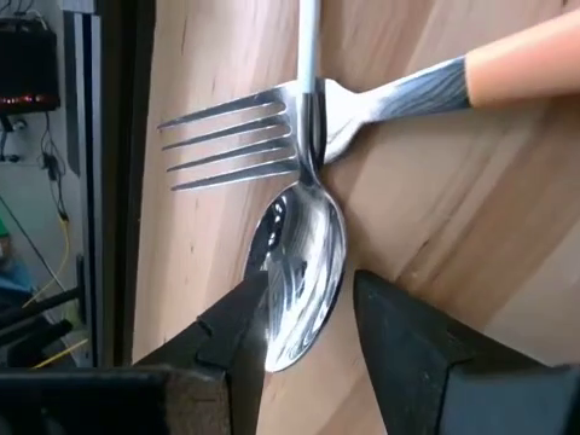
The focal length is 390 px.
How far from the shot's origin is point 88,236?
194mm

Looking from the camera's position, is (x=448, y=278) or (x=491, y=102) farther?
(x=448, y=278)

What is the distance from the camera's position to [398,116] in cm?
9.1

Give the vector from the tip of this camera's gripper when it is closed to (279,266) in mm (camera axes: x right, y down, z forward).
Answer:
(-11, -4, 8)

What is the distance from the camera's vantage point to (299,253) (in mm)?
114

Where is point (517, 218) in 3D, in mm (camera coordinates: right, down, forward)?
(50, 0, 87)

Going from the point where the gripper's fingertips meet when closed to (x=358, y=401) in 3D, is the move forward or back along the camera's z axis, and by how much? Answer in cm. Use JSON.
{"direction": "forward", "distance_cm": 2.6}

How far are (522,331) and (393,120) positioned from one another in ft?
0.195

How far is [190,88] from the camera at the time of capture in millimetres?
145

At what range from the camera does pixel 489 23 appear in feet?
0.263

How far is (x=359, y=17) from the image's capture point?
3.82 inches

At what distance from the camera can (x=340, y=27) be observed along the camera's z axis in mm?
101

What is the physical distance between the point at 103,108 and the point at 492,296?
152mm

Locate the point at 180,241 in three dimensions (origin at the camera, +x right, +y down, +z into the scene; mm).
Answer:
(-51, 11, 179)

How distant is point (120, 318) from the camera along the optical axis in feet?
0.744

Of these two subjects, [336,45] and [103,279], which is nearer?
[336,45]

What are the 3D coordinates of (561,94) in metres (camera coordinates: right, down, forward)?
(0.049, -0.022, 0.071)

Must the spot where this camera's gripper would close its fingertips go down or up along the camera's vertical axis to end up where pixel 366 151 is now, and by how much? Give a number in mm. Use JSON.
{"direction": "up", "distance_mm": 36}

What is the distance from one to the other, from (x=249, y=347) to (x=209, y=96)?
0.099 m

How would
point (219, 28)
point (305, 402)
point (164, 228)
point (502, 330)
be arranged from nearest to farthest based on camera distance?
point (502, 330) < point (219, 28) < point (305, 402) < point (164, 228)

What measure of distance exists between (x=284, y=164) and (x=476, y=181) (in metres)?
0.053

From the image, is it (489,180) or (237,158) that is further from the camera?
(237,158)

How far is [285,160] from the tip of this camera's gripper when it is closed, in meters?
0.038

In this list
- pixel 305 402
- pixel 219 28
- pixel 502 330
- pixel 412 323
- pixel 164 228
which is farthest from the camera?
pixel 164 228

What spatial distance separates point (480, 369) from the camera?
0.058 metres

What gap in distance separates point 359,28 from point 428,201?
46 millimetres

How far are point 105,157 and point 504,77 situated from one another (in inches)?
5.99
